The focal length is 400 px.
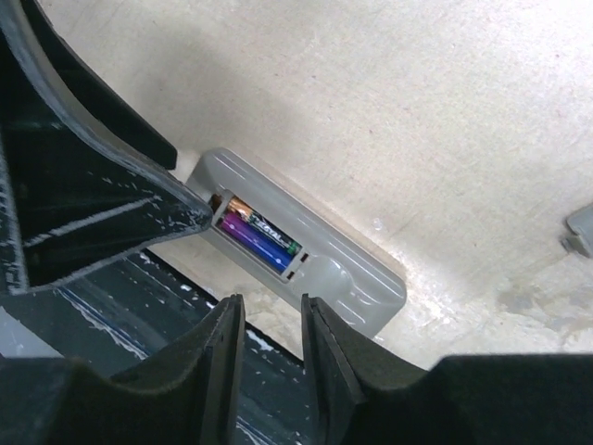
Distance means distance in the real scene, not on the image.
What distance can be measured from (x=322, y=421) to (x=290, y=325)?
5.79 inches

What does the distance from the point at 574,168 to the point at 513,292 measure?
2.59 inches

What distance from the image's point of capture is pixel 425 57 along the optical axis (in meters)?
0.193

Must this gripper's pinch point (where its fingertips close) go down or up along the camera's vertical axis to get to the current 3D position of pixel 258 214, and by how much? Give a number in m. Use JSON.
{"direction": "up", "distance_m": 0.032}

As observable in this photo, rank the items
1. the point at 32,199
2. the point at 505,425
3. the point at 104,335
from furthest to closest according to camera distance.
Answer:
the point at 104,335
the point at 32,199
the point at 505,425

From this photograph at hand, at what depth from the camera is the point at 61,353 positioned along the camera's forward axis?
0.282 meters

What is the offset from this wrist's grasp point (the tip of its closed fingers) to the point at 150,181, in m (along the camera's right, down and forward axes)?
(-0.047, -0.044, 0.004)

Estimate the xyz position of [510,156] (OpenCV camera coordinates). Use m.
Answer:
(0.101, -0.031, 0.195)

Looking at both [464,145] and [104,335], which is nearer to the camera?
[464,145]

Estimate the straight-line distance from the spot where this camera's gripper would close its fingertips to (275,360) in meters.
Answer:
0.116

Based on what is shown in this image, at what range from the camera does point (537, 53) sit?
18.3 centimetres

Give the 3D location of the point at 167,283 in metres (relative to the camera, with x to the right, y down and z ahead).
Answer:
(-0.083, 0.039, 0.253)

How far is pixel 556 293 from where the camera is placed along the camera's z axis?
0.672 feet

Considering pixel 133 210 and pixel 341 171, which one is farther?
pixel 341 171

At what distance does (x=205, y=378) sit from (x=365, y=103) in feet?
0.543

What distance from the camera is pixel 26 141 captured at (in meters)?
0.115

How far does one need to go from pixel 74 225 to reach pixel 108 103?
64mm

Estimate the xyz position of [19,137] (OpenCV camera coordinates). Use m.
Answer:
(-0.080, -0.025, 0.112)

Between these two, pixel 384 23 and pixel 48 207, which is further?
pixel 384 23

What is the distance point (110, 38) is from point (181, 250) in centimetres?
13.0

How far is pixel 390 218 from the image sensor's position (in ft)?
0.704

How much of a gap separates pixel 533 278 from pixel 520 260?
0.012 m

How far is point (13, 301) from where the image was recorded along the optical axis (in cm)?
28.2

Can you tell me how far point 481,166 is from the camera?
19.9 cm

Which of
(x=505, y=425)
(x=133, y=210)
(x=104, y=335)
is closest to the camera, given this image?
(x=505, y=425)

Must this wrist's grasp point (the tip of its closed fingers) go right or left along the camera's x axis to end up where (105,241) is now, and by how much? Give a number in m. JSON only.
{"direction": "left", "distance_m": 0.069}

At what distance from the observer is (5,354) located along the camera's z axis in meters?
0.297
